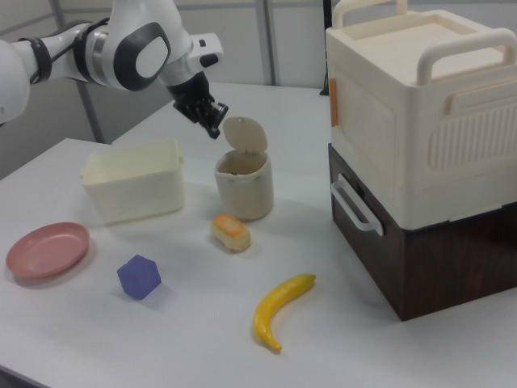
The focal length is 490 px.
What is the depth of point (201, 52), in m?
0.85
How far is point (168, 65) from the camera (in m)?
0.83
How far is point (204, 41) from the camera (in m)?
0.87
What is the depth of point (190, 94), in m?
0.90
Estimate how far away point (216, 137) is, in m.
1.03
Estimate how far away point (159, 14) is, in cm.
76.8
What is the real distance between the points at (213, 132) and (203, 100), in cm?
10.4
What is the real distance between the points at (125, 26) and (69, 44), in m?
0.11
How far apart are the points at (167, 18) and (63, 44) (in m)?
0.17
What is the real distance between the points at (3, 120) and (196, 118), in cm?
42.1
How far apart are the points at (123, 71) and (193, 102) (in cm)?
19.0
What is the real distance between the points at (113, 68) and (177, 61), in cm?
13.1
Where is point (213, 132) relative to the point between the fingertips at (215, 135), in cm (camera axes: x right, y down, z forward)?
-0.2, -0.3, -2.0
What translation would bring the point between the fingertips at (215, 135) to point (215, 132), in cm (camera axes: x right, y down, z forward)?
0.2, -0.2, -2.4
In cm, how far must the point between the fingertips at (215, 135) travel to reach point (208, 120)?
6.4
